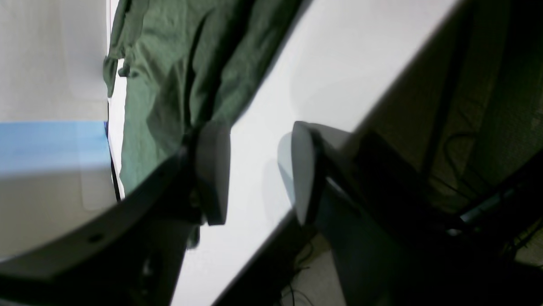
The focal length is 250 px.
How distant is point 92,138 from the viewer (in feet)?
3.183

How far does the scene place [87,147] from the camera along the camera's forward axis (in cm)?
93.8

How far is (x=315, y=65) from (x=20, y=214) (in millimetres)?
1028

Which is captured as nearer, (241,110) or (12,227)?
(241,110)

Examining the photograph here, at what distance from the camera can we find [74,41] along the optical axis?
648mm

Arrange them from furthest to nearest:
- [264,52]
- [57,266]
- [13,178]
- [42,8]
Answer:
1. [13,178]
2. [42,8]
3. [264,52]
4. [57,266]

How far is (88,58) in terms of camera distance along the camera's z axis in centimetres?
69.3

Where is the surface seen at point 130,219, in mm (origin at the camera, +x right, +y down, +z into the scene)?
(-36, 17, 62)

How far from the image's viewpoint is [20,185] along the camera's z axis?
0.784 meters

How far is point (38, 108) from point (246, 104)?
0.871 metres

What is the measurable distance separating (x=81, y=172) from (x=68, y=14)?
1.721ft

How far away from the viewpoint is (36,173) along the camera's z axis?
2.694ft

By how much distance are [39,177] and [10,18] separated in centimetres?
50.7

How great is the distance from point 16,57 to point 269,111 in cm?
81.9

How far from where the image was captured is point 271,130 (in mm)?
150

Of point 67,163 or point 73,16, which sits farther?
point 67,163

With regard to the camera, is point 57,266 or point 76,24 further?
point 76,24

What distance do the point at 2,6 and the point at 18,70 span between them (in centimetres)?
15.7

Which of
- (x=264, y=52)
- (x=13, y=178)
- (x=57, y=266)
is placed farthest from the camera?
(x=13, y=178)

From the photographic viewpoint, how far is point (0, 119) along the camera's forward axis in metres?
0.680

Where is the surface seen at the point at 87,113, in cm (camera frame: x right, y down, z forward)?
(-60.5, -12.9, 80.0)

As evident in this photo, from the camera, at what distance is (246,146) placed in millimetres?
173

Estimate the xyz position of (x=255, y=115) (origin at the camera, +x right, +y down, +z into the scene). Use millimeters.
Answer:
(-10, -25, 161)
